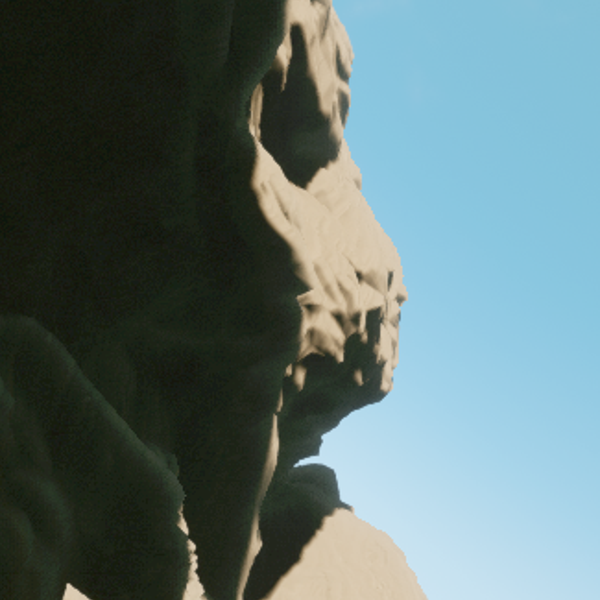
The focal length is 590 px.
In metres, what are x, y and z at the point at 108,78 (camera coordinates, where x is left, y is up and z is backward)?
(6.14, 7.25, -19.08)

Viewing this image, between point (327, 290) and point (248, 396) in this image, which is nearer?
point (248, 396)

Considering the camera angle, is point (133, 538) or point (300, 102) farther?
point (300, 102)

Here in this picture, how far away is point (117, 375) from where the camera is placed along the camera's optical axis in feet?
79.2

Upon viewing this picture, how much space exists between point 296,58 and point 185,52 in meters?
29.0

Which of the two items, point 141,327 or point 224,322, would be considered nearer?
point 141,327

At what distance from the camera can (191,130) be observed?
21344mm

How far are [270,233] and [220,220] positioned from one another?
107 inches

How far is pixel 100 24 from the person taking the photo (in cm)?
1771

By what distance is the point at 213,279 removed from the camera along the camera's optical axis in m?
27.7

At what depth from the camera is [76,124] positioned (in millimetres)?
18939

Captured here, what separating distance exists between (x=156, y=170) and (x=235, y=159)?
6.54 metres

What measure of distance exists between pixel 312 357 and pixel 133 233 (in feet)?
72.9

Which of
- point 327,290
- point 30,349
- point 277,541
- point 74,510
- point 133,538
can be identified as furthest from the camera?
point 277,541

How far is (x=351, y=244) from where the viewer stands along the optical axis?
49.5 m

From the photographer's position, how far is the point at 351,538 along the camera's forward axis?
164ft

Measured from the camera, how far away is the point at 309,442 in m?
58.6

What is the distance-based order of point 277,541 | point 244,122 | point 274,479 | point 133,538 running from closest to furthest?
point 133,538 → point 244,122 → point 277,541 → point 274,479

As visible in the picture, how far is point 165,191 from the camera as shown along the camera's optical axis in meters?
22.4

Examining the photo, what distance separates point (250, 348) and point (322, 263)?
40.4ft

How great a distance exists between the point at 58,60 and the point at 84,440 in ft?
36.2

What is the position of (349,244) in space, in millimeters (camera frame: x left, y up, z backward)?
(-4264, 4847, -48898)

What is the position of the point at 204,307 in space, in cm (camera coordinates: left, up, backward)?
(439, -11, -2913)
